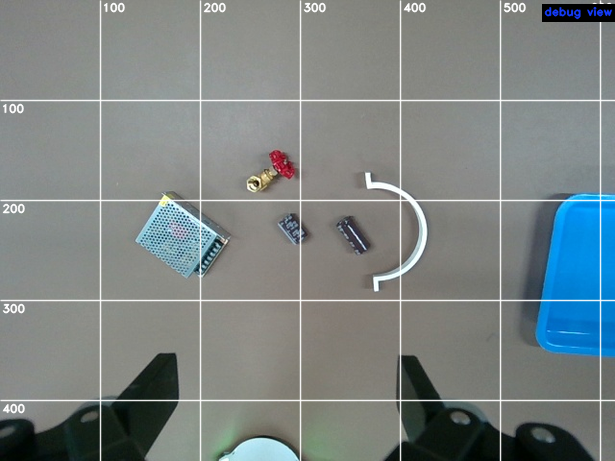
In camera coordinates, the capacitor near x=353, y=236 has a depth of 61 cm.
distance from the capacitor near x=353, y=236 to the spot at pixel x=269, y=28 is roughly 35 cm
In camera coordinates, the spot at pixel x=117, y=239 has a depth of 67 cm.
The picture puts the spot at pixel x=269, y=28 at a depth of 58 cm.
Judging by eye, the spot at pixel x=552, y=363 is 65 cm from the camera.
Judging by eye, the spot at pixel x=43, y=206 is 67 cm from the camera.
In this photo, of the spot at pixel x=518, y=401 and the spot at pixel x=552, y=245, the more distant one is the spot at pixel x=518, y=401.
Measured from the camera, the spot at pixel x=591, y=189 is 59 cm away.
